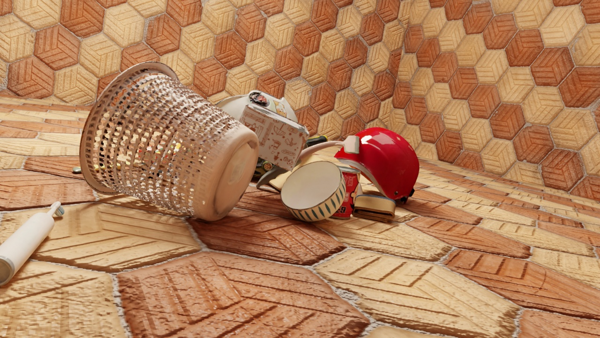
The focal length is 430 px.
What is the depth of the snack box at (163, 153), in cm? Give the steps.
Edges: (135, 155), (198, 149)
Real span ~ 14.9 cm
Span in pixels = sqrt((198 - 135)**2 + (155 - 149)**2) = 63 px
Distance = focal length * real span / span in pixels = 430 * 14.9 / 63 = 101.7 cm
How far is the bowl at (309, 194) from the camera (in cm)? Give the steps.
Edges: (280, 191), (345, 191)
Real span ~ 11.6 cm
Span in pixels = 345 - 280 = 65 px
Distance = focal length * real span / span in pixels = 430 * 11.6 / 65 = 76.7 cm
